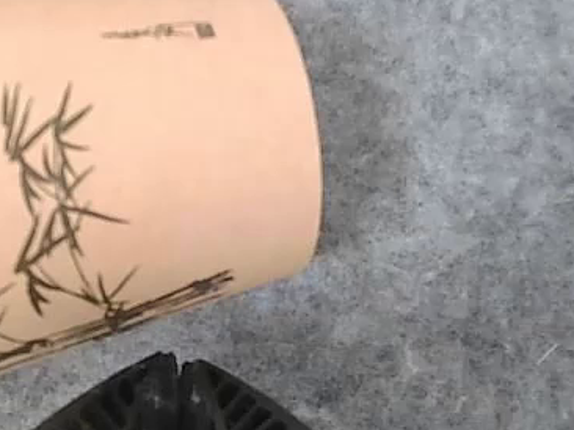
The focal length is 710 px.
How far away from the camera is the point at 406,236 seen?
15.4cm

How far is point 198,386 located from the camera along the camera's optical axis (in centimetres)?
11.8

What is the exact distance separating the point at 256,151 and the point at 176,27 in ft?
0.069

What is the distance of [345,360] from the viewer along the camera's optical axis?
0.146 metres

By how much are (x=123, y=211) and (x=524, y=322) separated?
0.092 meters

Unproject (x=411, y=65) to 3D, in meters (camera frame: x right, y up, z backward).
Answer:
(0.028, 0.034, -0.165)

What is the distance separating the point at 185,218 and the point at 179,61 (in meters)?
0.022

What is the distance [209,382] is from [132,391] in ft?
0.044

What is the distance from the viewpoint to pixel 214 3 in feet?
0.356

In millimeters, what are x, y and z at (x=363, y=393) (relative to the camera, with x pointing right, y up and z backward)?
(16, -37, -144)

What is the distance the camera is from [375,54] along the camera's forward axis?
0.166 m

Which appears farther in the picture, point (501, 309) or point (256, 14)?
point (501, 309)

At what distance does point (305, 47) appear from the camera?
167 millimetres

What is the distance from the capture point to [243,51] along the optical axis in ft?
0.345

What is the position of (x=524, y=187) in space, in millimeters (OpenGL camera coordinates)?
(51, 6, -157)

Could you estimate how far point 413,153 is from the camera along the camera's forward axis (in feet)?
0.522

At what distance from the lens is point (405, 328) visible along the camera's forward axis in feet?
0.486

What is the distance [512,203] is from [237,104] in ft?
0.256

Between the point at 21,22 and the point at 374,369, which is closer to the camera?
the point at 21,22

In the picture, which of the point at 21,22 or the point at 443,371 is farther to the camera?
the point at 443,371
